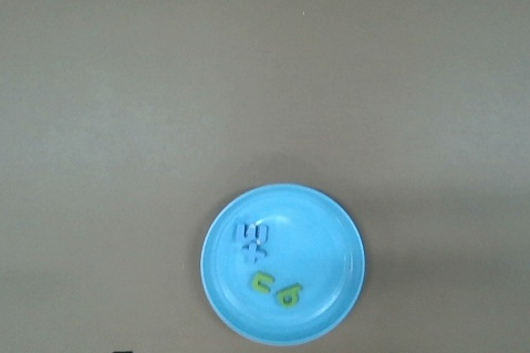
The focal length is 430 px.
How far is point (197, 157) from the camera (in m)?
0.528
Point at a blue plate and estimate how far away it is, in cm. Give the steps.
Position in the image: (282, 258)
Edges: (201, 264), (364, 264)
Apparent size = 364 − 201 = 163 px
Physical size ≈ 19.8 cm
Depth = focal length × physical size / apparent size = 430 × 19.8 / 163 = 52.2 cm
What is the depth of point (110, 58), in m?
0.509
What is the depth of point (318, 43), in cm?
52.0
